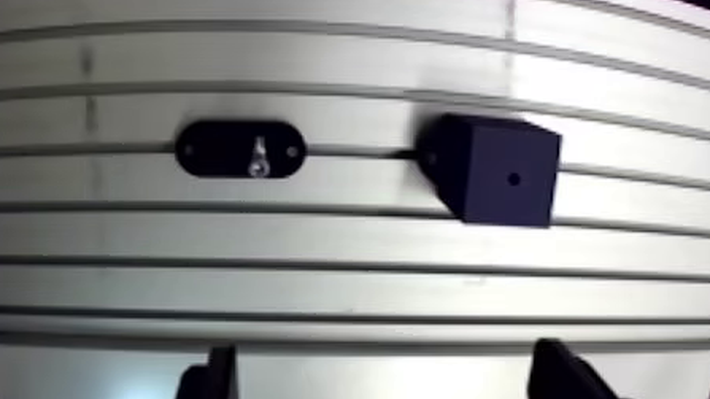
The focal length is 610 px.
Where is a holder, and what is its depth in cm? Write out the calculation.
Position in the image: (204, 150)
Endpoints: (173, 148), (307, 148)
Apparent span = 307 - 173 = 134 px
Physical span ≈ 10.7 cm
Depth = focal length × physical span / apparent span = 610 × 10.7 / 134 = 48.7 cm
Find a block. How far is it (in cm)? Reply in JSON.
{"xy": [497, 169], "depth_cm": 42.5}
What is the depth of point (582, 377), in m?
0.138
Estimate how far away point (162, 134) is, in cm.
48.2
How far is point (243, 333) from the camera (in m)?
0.553
